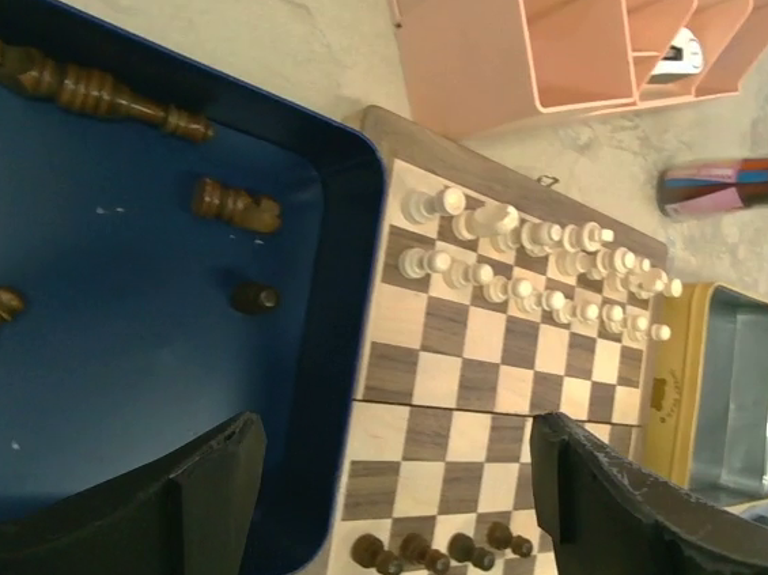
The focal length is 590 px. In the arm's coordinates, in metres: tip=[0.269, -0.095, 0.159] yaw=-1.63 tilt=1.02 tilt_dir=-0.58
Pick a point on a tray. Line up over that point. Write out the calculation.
Tray: pixel (109, 404)
Going straight down, the gripper lands at: (210, 383)
Error right in the picture ≈ -0.041 m
Error up in the picture ≈ -0.006 m
Picture right, in the arm's axes = (cos(yaw), sin(yaw)) = (cos(-1.63), sin(-1.63)) = (-0.059, -0.998)
Picture up, in the arm's axes = (-sin(yaw), cos(yaw)) = (0.998, -0.059)
Move = error right × picture right + error up × picture up = -0.041 × (-0.059, -0.998) + (-0.006) × (0.998, -0.059) = (-0.004, 0.041) m
New position = tip + move = (0.269, -0.095) + (-0.004, 0.041) = (0.265, -0.054) m
Length of the move = √((-0.004)² + 0.041²) = 0.041 m
Lined up already (within 0.02 m)? 0.041 ≥ 0.02, so no
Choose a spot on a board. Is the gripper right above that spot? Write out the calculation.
Board: pixel (458, 352)
Going straight down, the gripper lands at: (210, 383)
Error right in the picture ≈ 0.126 m
Error up in the picture ≈ 0.013 m
Picture right, in the arm's axes = (cos(yaw), sin(yaw)) = (cos(-1.63), sin(-1.63)) = (-0.059, -0.998)
Picture up, in the arm's axes = (-sin(yaw), cos(yaw)) = (0.998, -0.059)
Move = error right × picture right + error up × picture up = 0.126 × (-0.059, -0.998) + 0.013 × (0.998, -0.059) = (0.006, -0.127) m
New position = tip + move = (0.269, -0.095) + (0.006, -0.127) = (0.275, -0.222) m
Length of the move = √(0.006² + (-0.127)²) = 0.127 m
Lined up (within 0.02 m)? 0.127 ≥ 0.02, so no
